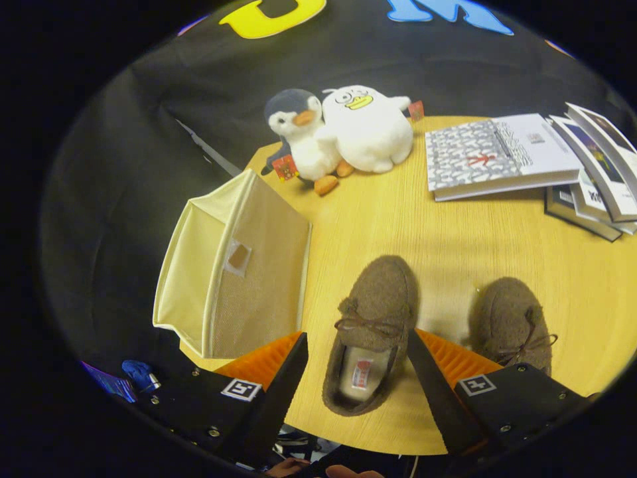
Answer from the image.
The actual distance between the point at column 385, row 197 and the point at column 379, row 179 is close to 5.2 centimetres.
The camera depth at the point at column 448, row 131 is 30.1 centimetres.
Relative to the camera, the point at column 379, row 179 sits at a depth of 38.0 centimetres.
As the crow flies, the point at column 188, row 193 to the point at column 283, row 352 is 100.5 centimetres.
Along the camera's viewing axis, the point at column 283, row 352 is 11.2 centimetres out.
